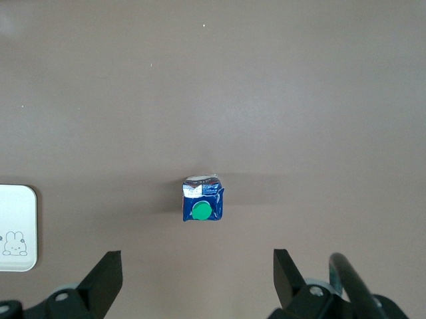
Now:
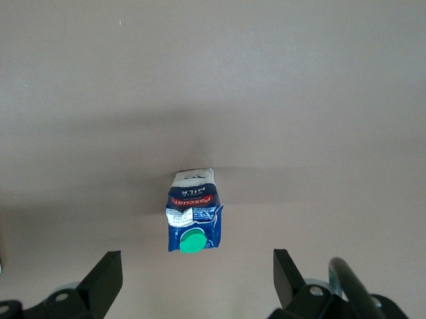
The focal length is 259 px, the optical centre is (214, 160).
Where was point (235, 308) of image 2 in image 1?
[236, 304]
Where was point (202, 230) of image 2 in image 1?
[208, 203]
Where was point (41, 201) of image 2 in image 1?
[77, 200]
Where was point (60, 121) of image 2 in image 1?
[101, 135]
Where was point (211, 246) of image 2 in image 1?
[215, 218]
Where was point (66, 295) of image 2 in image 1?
on the gripper
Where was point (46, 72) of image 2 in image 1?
[95, 99]
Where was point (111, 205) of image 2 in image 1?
[133, 204]
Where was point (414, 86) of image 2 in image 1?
[371, 110]
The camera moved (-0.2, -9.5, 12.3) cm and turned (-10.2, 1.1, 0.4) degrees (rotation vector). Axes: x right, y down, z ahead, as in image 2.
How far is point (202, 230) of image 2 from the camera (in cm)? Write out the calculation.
Match in image 1: (208, 203)
Lens distortion: small
Corrected for the turn = (208, 203) rotated by (10.2, -1.1, -0.4) degrees = (203, 157)
Shift in y = 157 - 230 = -73 px
Pixels from centre = 157 - 160 = -3 px
Depth = (focal length * move down - pixels from centre * move ahead) / shift = (259 * (-9.5) - (-3) * 12.3) / (-73) = (-2460.5 - (-36.9)) / (-73) = -2423.6 / (-73) = 33.2 cm
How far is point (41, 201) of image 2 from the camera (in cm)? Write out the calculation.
Match in image 1: (77, 200)
Lens distortion: small
Corrected for the turn = (77, 200) rotated by (10.2, -1.1, -0.4) degrees = (72, 155)
Shift in y = 155 - 201 = -46 px
Pixels from centre = 155 - 160 = -5 px
Depth = (focal length * move down - pixels from centre * move ahead) / shift = (259 * (-9.5) - (-5) * 12.3) / (-46) = (-2460.5 - (-61.5)) / (-46) = -2399 / (-46) = 52.2 cm
